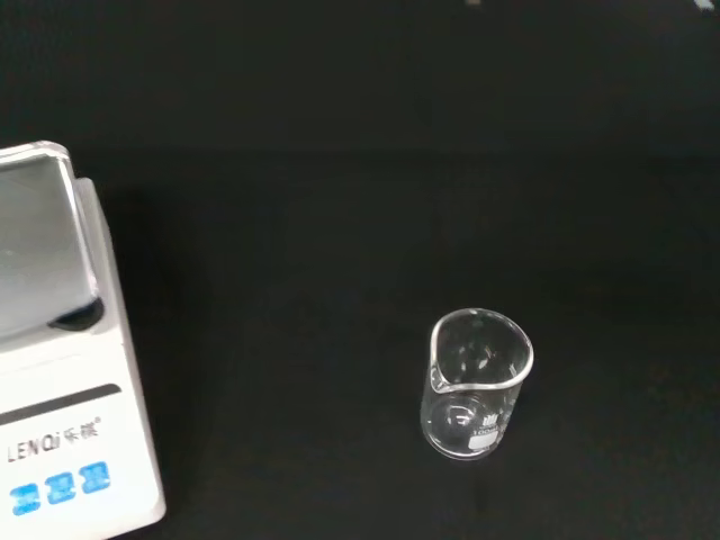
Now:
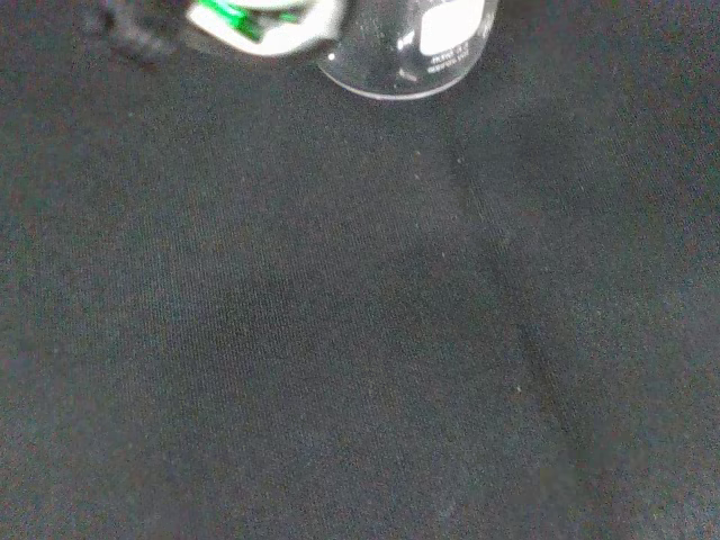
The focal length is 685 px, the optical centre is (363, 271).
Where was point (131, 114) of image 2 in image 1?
[343, 437]
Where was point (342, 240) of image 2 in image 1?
[424, 516]
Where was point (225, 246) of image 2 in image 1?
[375, 508]
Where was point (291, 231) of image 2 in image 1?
[403, 507]
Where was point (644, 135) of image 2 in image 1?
[564, 498]
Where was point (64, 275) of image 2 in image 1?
[309, 505]
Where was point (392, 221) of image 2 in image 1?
[446, 512]
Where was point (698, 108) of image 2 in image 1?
[591, 490]
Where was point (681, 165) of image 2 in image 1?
[577, 516]
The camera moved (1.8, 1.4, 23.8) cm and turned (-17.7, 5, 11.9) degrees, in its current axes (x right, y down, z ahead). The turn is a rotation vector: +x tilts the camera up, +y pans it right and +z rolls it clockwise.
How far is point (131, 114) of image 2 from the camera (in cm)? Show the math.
In image 1: (343, 437)
Lens distortion: small
Without the rotation = (343, 437) rotated by (17.7, -5, -11.9) degrees = (296, 231)
Shift in x = 296 - 131 = 165 px
Pixels from centre = 296 - 363 = -67 px
Depth = (focal length · move right - pixels from centre · move ahead) / shift = (685 · 1.8 - (-67) · 23.8) / 165 = (1233 - (-1594.6)) / 165 = 2827.6 / 165 = 17.1 cm
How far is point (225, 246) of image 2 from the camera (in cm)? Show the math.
In image 1: (375, 508)
Lens distortion: small
Without the rotation = (375, 508) rotated by (17.7, -5, -11.9) degrees = (341, 288)
Shift in x = 341 - 225 = 116 px
Pixels from centre = 341 - 363 = -22 px
Depth = (focal length · move right - pixels from centre · move ahead) / shift = (685 · 1.8 - (-22) · 23.8) / 116 = (1233 - (-523.6)) / 116 = 1756.6 / 116 = 15.1 cm
